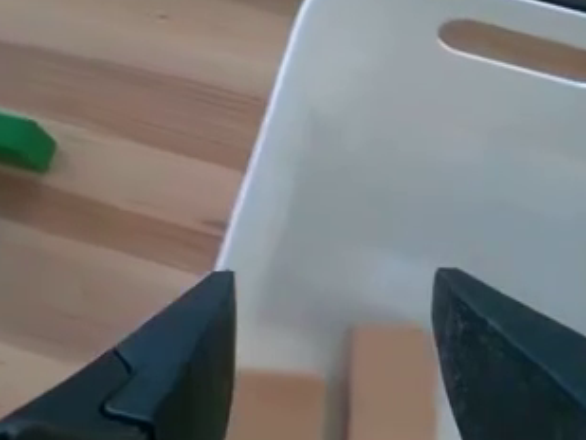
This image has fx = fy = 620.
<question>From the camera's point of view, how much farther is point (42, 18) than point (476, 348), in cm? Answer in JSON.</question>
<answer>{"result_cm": 17.3}</answer>
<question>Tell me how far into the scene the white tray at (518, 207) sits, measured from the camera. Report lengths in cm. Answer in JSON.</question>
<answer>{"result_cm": 24.3}</answer>
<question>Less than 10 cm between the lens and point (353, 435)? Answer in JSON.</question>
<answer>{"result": false}</answer>
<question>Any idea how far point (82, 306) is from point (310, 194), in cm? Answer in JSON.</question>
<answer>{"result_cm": 9.7}</answer>
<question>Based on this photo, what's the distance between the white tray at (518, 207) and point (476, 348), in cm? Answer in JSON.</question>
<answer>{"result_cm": 16.8}</answer>
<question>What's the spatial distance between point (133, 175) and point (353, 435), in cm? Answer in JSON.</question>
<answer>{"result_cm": 12.9}</answer>
